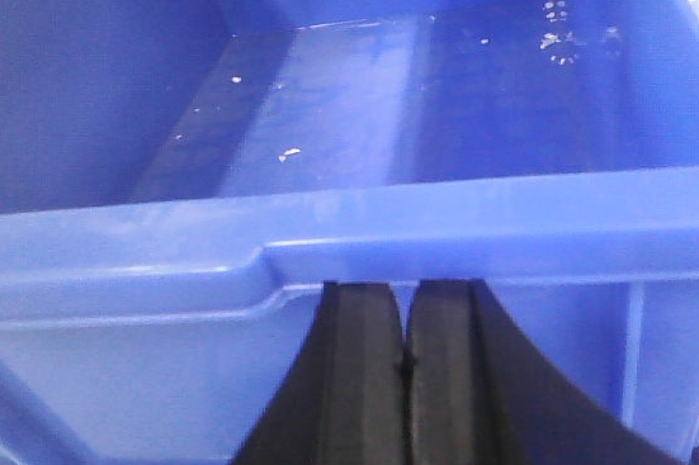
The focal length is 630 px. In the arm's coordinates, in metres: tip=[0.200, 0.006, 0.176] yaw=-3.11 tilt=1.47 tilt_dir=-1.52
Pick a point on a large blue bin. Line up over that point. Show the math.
Large blue bin: pixel (280, 82)
Going straight down, the gripper lands at: (403, 311)
Error right in the picture: about -0.120 m
Error up in the picture: about 0.411 m
Picture right, in the arm's axes = (cos(yaw), sin(yaw)) = (cos(-3.11), sin(-3.11)) = (-1.000, -0.032)
Picture up, in the arm's axes = (-sin(yaw), cos(yaw)) = (0.032, -1.000)
Move = error right * picture right + error up * picture up = -0.120 * (-1.000, -0.032) + 0.411 * (0.032, -1.000) = (0.133, -0.407) m
Goal = tip + move = (0.200, 0.006) + (0.133, -0.407) = (0.333, -0.401) m
Distance to move = sqrt(0.133^2 + (-0.407)^2) = 0.428 m
Already lined up (within 0.02 m)? 0.428 >= 0.02, so no
